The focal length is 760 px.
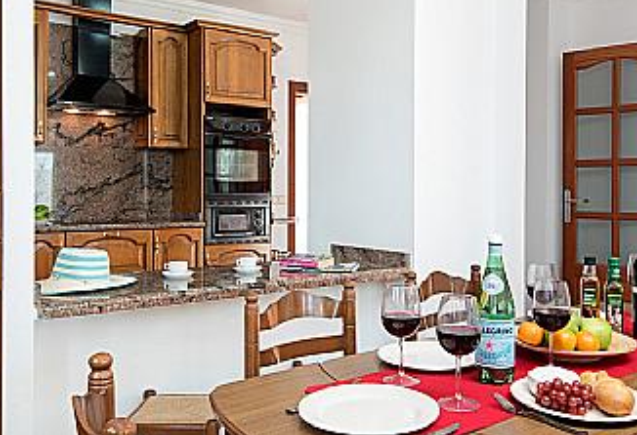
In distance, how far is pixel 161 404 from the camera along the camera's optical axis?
97.0 inches

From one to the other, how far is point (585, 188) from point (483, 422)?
457 cm

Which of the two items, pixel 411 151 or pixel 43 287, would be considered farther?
pixel 411 151

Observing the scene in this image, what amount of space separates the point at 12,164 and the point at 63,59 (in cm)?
375

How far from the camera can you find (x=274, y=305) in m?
2.17

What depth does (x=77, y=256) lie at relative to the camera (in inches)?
104

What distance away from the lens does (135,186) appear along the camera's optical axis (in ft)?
19.9

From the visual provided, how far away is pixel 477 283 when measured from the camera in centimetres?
259

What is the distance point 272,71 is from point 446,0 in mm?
3052

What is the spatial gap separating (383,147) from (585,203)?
284 cm

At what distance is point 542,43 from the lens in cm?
571

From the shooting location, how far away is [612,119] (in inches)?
213

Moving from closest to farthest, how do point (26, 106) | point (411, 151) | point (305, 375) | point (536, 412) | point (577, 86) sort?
point (536, 412) < point (305, 375) < point (26, 106) < point (411, 151) < point (577, 86)

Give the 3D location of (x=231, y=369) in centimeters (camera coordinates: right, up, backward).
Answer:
(-33, -59, -298)

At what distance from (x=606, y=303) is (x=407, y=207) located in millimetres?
1177

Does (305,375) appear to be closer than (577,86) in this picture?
Yes

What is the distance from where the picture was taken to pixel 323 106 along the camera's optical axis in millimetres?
3682

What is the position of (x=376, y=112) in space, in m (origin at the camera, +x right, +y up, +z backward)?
(0.26, 0.48, -3.41)

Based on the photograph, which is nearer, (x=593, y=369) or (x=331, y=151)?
(x=593, y=369)

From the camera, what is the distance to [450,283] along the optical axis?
8.80 feet

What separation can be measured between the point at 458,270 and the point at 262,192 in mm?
2652

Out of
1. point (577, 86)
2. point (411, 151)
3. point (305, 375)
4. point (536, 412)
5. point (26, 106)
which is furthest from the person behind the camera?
point (577, 86)

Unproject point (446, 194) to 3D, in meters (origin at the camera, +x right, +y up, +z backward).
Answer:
(0.58, 0.11, -3.42)
